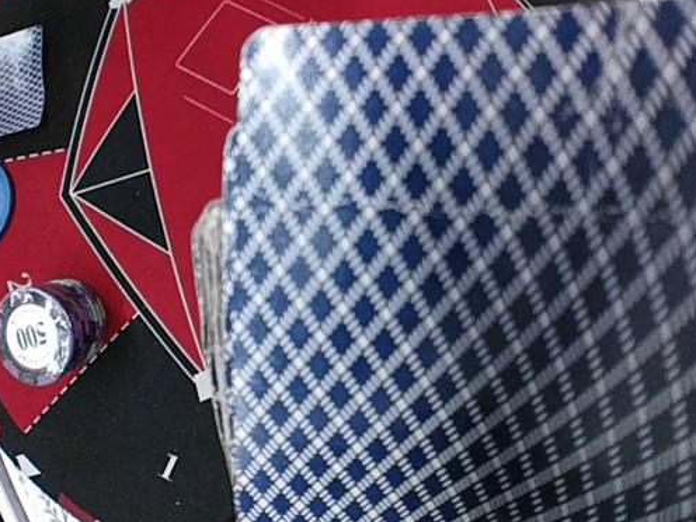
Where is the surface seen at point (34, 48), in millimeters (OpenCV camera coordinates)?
(-167, -107, 196)

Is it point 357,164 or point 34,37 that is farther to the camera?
point 34,37

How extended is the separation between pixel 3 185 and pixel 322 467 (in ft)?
0.741

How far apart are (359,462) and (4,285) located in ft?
0.719

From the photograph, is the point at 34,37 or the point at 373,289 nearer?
the point at 373,289

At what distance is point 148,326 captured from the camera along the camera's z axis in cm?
20.1

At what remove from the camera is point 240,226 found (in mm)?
45

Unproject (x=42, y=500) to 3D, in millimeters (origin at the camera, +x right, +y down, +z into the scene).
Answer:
(-152, 120, 185)

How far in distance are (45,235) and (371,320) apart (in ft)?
0.692

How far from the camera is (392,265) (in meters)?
0.043

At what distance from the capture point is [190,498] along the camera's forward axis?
0.195 metres

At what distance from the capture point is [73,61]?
20.5cm

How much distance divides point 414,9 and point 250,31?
9.0 cm

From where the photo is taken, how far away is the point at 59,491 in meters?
0.185

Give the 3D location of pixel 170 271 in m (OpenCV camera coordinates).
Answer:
(-0.079, 0.005, 0.204)

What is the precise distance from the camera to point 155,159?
20.8 cm

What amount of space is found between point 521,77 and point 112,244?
0.206 metres

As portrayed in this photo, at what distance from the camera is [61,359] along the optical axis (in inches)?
6.43

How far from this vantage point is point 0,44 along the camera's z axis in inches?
7.46

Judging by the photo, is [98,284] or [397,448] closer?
[397,448]

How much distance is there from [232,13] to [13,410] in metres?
0.227
